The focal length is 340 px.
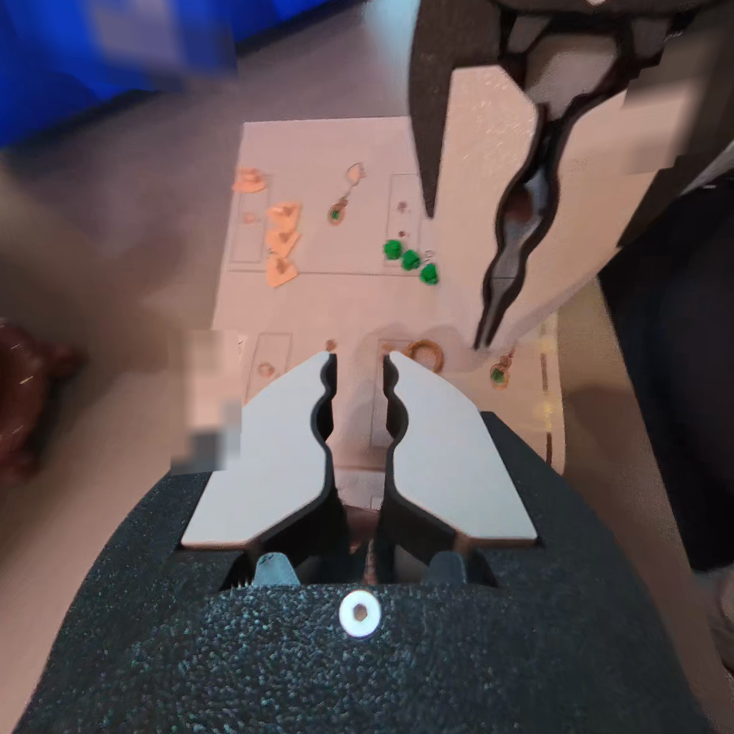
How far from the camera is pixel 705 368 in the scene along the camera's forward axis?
21.9 centimetres

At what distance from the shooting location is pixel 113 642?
0.05 m

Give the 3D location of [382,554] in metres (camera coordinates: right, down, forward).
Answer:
(0.007, 0.085, 0.151)

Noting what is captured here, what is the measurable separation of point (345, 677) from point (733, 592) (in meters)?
0.28

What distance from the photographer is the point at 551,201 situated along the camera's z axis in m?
0.12

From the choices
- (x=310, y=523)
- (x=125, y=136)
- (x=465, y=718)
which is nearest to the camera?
(x=465, y=718)

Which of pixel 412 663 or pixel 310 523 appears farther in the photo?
pixel 310 523

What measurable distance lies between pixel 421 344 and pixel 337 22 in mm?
211

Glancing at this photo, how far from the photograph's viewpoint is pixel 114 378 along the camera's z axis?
179 mm

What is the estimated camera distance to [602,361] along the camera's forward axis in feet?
0.53

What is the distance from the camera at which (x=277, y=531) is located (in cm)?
6.3

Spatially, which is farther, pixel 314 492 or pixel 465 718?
pixel 314 492

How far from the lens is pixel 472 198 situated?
0.12 m

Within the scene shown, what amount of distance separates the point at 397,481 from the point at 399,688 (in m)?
0.04

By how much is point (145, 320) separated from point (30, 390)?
0.196 ft

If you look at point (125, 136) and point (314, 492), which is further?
point (125, 136)

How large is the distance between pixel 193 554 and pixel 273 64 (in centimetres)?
26.9

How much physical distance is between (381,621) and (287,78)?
0.888 feet

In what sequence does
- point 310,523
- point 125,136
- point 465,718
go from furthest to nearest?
1. point 125,136
2. point 310,523
3. point 465,718

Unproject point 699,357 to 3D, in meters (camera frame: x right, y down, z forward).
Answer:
(0.212, -0.005, 0.221)

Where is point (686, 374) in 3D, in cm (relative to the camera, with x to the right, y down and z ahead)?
(21.0, 0.5, 22.8)

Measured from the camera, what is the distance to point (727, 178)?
235mm

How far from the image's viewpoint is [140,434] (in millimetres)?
172
